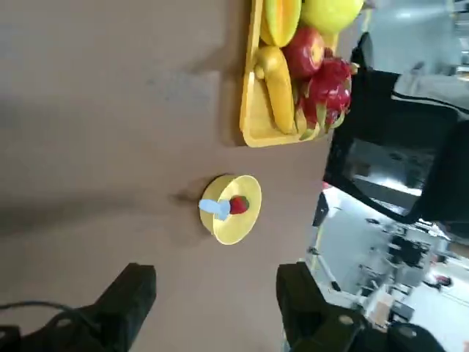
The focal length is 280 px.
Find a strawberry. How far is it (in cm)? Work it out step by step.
Location: (238, 204)
Edge pixels: (230, 205), (248, 205)
Apparent size = 248 - 230 = 18 px
Actual size ≈ 3.2 cm
Distance = focal length * actual size / apparent size = 280 * 3.2 / 18 = 49.8 cm
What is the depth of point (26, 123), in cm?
26.1
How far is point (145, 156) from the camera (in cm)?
36.3
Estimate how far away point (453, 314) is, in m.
5.169
